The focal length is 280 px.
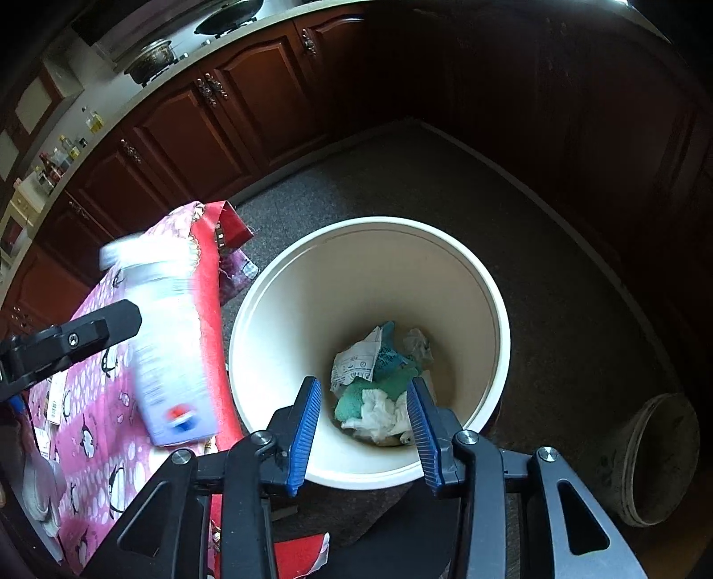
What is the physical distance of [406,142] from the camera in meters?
1.107

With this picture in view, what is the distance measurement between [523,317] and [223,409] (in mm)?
715

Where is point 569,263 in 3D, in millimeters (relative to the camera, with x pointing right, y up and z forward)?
(652, 165, 661)

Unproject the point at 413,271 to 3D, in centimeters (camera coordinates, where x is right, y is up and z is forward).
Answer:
(6.5, 5.4, 32.2)

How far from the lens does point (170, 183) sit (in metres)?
0.909

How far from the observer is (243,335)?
271 mm

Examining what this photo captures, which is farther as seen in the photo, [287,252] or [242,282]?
[242,282]

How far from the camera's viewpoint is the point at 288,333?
354 millimetres

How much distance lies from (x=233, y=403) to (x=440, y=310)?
26.8 cm

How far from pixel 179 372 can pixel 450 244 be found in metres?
0.265

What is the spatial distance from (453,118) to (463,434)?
48.31 inches

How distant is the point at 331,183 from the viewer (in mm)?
1083

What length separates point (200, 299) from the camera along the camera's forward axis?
227mm

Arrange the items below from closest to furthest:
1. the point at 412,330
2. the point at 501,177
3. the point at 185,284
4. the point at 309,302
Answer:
the point at 185,284
the point at 309,302
the point at 412,330
the point at 501,177

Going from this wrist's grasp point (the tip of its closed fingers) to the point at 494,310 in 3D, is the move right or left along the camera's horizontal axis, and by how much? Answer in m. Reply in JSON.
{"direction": "right", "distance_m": 0.118}

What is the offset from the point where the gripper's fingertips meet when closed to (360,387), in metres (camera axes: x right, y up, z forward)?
(0.001, -0.067, 0.266)

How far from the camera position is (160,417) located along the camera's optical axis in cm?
14.9

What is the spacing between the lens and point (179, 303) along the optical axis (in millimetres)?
207

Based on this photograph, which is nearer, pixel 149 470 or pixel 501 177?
pixel 149 470

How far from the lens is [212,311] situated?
23.6 cm

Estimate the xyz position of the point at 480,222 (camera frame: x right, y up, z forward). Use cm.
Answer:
(39.9, 31.1, 80.8)

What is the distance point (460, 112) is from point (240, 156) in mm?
946

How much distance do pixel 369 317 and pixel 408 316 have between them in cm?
6.1

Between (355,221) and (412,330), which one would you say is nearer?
(355,221)

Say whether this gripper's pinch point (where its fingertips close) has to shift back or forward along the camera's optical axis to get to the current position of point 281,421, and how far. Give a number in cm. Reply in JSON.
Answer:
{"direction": "back", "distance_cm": 4.4}

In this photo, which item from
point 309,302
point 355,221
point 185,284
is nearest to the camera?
point 185,284

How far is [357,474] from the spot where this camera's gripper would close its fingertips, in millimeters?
110
